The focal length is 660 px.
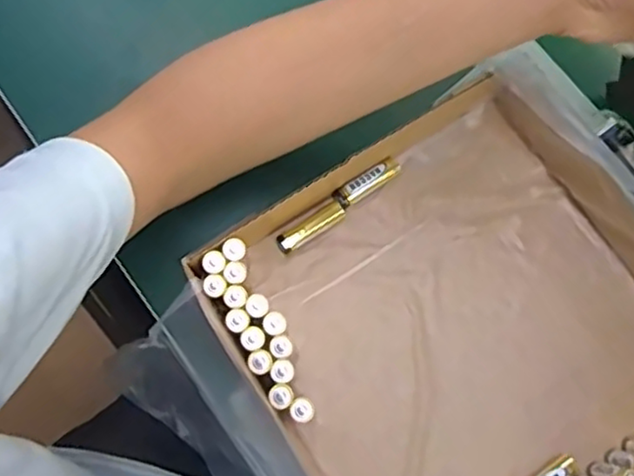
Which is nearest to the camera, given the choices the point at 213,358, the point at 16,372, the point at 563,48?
the point at 16,372

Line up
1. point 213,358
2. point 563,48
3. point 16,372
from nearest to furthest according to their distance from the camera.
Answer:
point 16,372
point 213,358
point 563,48

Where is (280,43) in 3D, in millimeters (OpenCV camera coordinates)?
(-20, -108, 360)

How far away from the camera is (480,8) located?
1.129 feet

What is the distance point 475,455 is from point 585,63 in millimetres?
296

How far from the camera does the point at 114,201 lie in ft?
1.113

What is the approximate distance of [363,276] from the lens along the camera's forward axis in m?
0.440

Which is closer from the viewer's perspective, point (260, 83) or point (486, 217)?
point (260, 83)

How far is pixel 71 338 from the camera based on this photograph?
0.541 metres

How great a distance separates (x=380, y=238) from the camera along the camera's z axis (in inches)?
17.52

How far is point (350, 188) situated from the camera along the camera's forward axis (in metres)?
0.442

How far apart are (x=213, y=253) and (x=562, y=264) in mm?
232

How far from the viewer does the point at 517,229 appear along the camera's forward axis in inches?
17.74

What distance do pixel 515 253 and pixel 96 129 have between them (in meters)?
0.280

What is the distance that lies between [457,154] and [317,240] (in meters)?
0.117

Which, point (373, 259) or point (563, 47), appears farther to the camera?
point (563, 47)

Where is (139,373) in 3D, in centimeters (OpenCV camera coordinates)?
(-12.7, 9.7, 47.1)

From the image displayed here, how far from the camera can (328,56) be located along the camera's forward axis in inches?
14.08

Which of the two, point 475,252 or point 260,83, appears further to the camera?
point 475,252

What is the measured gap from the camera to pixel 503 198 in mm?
455

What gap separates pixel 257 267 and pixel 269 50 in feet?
0.480

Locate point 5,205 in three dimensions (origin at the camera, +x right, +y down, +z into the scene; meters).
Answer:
(-0.144, -0.015, 0.302)

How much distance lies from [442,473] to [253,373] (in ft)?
0.464
